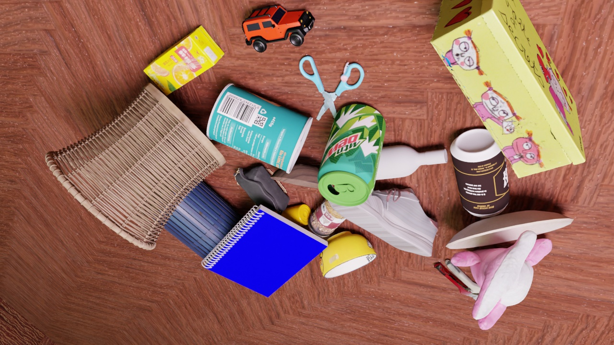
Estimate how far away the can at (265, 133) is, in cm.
72.3
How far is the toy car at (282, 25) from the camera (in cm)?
60.6
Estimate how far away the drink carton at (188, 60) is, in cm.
71.6
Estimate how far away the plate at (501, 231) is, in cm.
69.9
